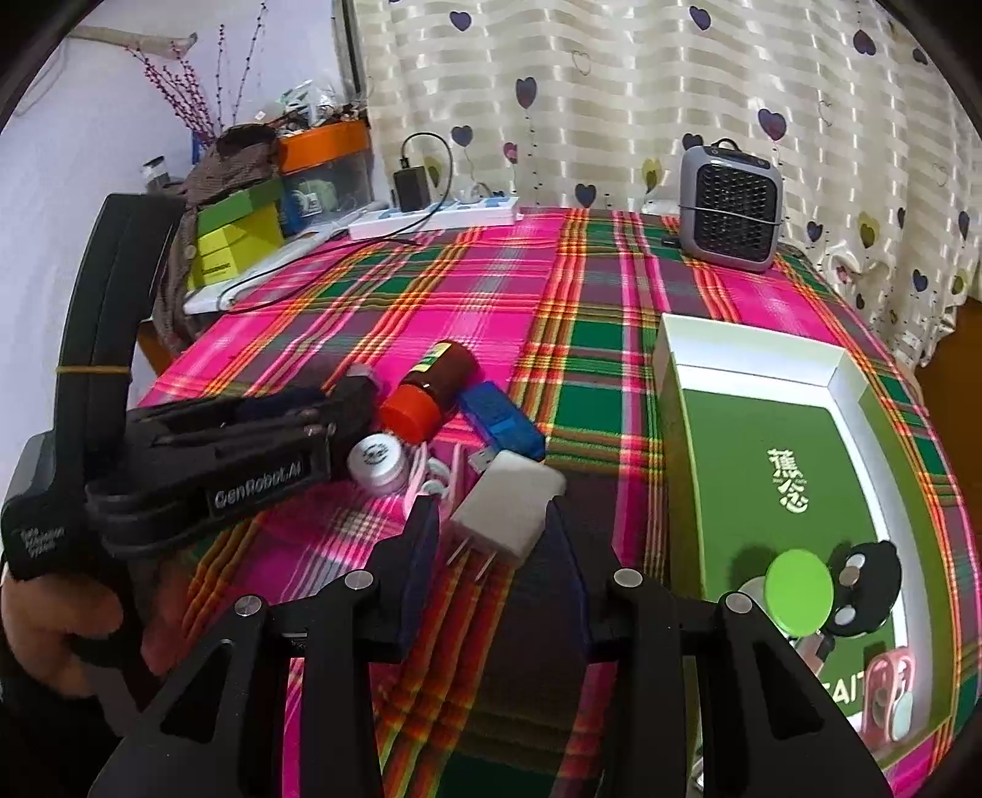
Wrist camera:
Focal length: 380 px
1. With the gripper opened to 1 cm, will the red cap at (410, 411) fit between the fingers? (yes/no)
No.
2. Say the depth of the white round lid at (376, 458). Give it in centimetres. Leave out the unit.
16.9
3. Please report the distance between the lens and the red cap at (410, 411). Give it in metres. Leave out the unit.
0.179
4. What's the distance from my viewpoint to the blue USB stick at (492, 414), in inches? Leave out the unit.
7.4
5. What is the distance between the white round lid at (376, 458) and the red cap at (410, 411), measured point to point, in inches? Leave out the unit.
1.1
